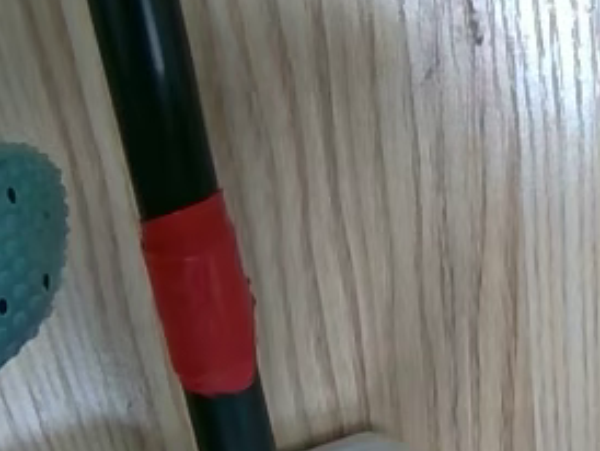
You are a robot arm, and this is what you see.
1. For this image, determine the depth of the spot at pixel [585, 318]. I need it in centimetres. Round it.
19
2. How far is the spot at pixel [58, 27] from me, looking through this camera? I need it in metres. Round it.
0.13
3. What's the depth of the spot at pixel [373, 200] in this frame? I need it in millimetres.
160
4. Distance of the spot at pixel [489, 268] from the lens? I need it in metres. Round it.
0.17
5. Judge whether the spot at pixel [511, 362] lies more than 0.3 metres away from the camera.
No
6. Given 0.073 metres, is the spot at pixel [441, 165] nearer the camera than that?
No
